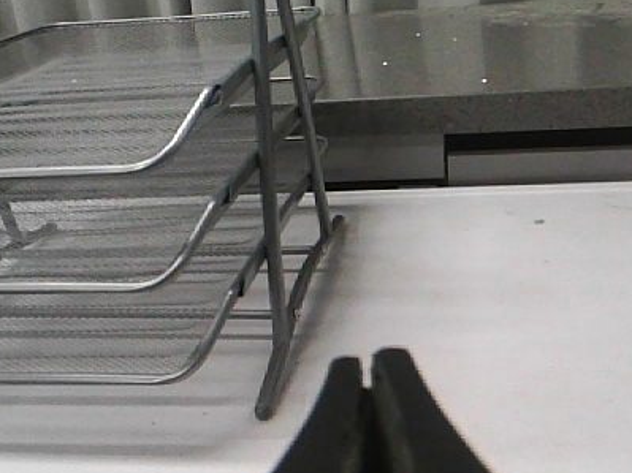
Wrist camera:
Pixel column 37, row 92 lies at roughly 24.2 inches from the camera.
Pixel column 578, row 277 lies at roughly 22.2 inches from the camera.
The depth gap between pixel column 124, row 448 and the farther pixel column 567, row 98 is 9.5 inches.
In this photo, of pixel column 515, row 404 and pixel column 509, row 331, the more distant one is pixel column 509, row 331.
